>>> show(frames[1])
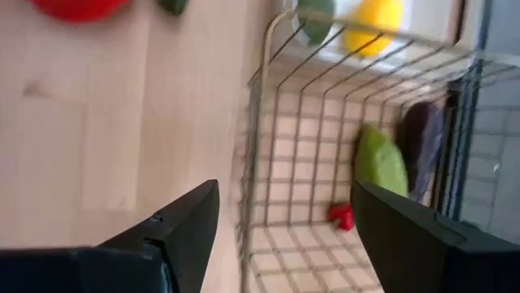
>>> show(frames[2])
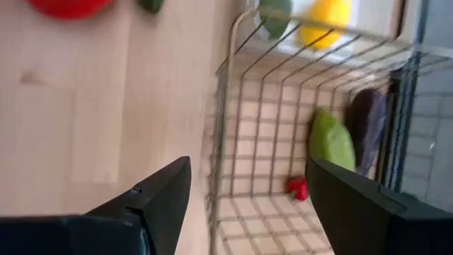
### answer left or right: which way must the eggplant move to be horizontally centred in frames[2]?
left

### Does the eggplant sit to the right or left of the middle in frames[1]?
right

